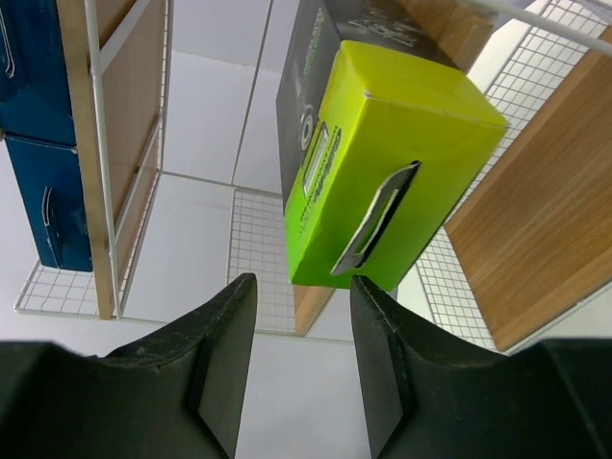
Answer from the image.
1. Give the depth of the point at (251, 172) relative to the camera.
Approximately 64.9 cm
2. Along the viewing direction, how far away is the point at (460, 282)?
Approximately 49.1 cm
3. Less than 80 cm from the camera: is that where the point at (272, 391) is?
Yes
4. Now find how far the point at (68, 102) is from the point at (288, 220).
Approximately 11.7 cm
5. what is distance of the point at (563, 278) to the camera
Approximately 35.7 cm
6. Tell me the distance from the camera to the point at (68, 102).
Approximately 17.2 cm
